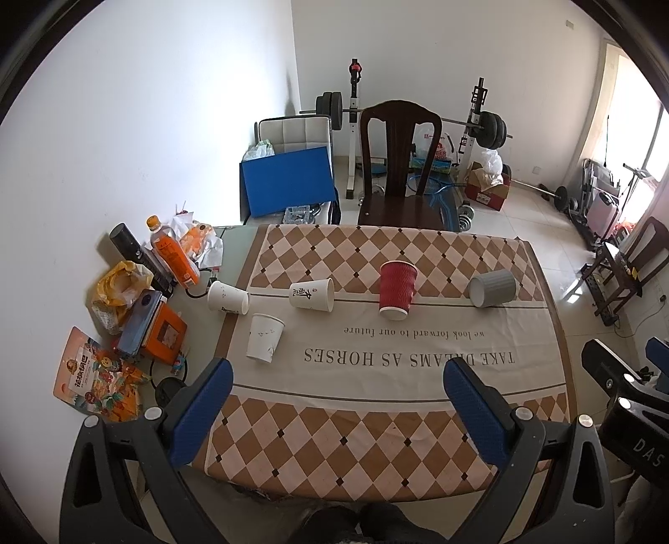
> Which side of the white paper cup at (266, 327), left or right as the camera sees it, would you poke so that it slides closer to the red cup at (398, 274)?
Left.
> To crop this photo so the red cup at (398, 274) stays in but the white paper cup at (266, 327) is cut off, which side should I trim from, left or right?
Left.
